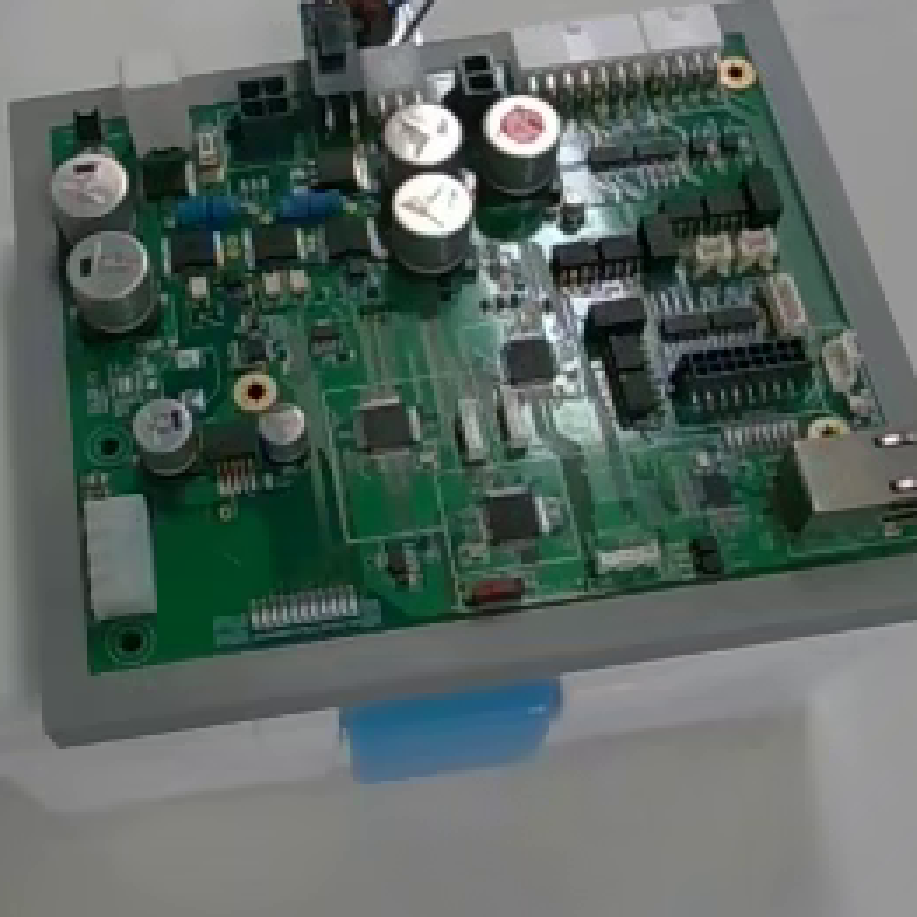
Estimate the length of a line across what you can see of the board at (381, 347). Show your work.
Real size ≈ 17.3 cm
Opposite edges: (67, 384), (839, 294)
Apparent size = √((839 − 67)² + (384 − 294)²) = 777 px
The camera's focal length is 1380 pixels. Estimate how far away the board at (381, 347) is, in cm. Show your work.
Distance from the camera = focal length × real size / apparent size = 1380 × 17.3 / 777 = 30.7 cm
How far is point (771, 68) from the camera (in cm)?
33.7
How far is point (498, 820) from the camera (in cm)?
39.8
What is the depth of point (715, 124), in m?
0.33
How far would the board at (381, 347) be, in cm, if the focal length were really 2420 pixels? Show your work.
Distance from the camera = focal length × real size / apparent size = 2420 × 17.3 / 777 = 53.9 cm
